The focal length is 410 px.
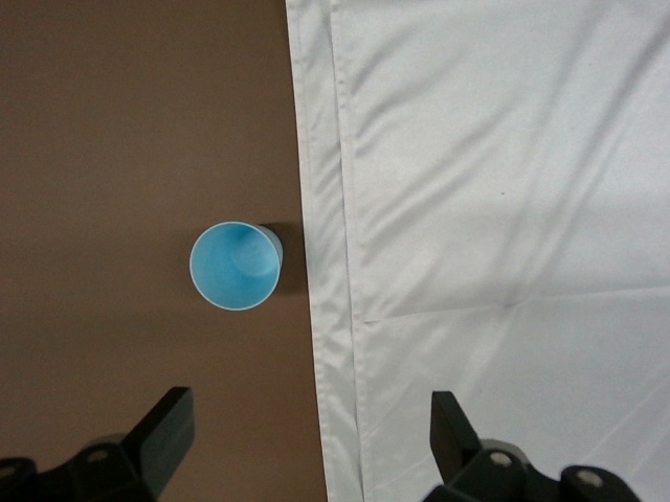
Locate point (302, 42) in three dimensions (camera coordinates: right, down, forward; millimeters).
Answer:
(-35, -204, 385)

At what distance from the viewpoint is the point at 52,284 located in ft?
1.41

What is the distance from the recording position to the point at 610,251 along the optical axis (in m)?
0.41

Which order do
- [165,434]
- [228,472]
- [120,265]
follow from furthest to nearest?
[228,472] → [120,265] → [165,434]

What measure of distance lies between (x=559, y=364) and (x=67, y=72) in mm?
585

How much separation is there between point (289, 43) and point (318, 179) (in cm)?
13.2

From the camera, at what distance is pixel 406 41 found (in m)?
0.38

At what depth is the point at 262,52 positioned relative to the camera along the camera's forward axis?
389mm

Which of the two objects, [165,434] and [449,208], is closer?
[165,434]

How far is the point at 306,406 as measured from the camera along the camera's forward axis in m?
0.45

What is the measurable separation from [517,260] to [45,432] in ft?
1.81

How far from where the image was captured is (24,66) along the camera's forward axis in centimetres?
39.4

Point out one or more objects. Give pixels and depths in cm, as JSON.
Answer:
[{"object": "cup", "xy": [236, 265], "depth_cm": 42.2}]

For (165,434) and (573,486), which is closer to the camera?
(573,486)

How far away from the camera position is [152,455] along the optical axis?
0.12m

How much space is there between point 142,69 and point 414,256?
0.33m

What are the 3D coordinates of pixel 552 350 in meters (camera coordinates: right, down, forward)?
(0.228, 0.102, 0.430)

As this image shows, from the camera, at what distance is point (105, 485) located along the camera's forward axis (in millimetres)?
89
